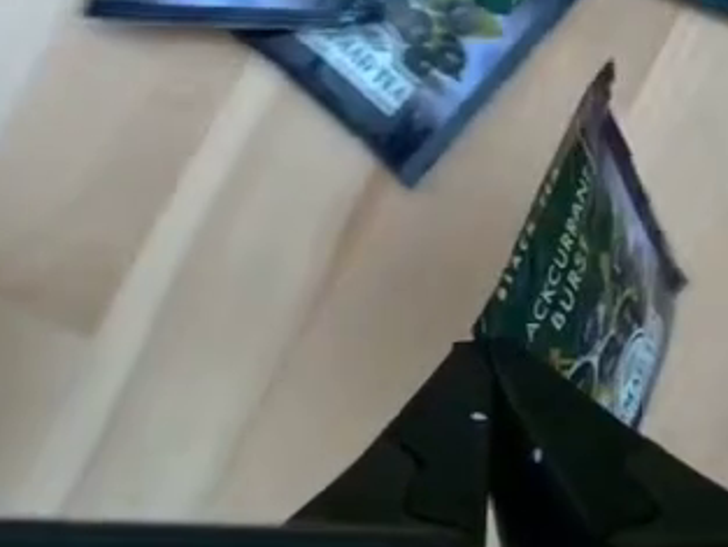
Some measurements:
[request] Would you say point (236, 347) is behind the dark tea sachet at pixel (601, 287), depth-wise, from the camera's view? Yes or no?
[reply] Yes.
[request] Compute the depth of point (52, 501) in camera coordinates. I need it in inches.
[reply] Approx. 7.7 in.
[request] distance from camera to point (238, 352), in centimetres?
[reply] Approx. 19.7 cm.
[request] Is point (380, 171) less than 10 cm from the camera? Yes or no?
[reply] No.
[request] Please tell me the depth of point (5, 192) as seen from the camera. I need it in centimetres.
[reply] Approx. 19.4 cm.
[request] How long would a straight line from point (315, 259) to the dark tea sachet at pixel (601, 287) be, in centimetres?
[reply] Approx. 8.5 cm.
